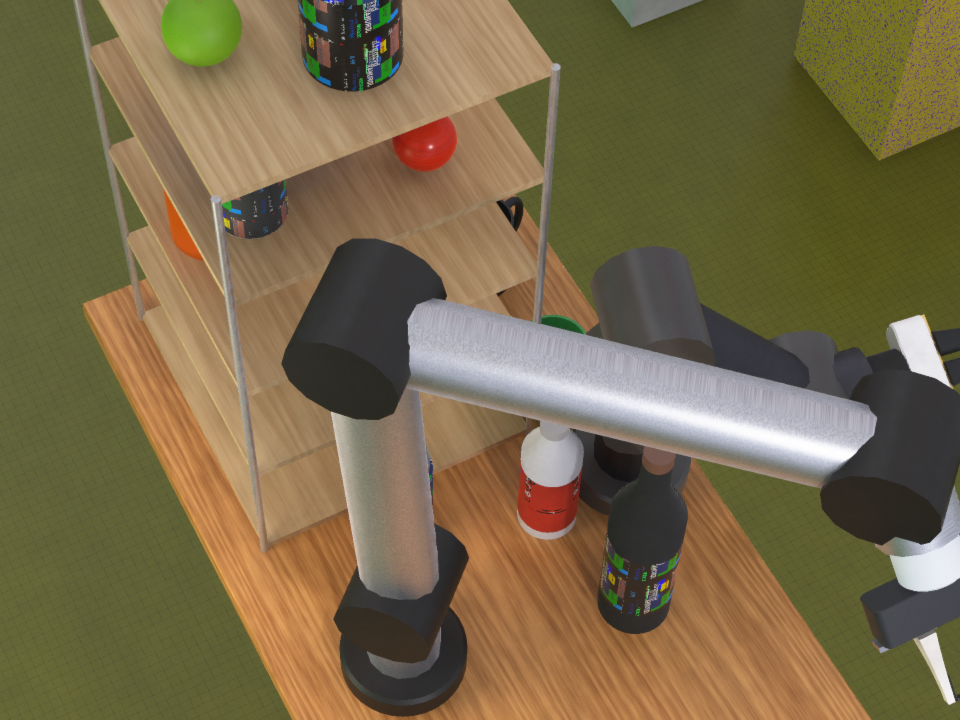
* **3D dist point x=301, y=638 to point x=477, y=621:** 18 cm
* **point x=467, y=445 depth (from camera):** 226 cm
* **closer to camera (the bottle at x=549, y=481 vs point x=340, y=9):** point x=340, y=9
